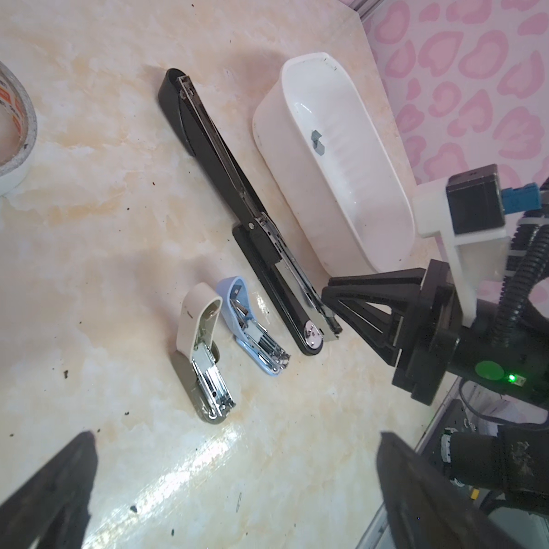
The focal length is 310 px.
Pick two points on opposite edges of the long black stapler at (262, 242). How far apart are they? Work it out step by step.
Physical size ≈ 28.1 cm
Opposite edges: (164, 78), (322, 341)
Size in the image = √((322 - 164)² + (341 - 78)²) = 307 px
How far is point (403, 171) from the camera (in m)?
0.61
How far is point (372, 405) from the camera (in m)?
0.38
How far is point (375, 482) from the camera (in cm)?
34.9
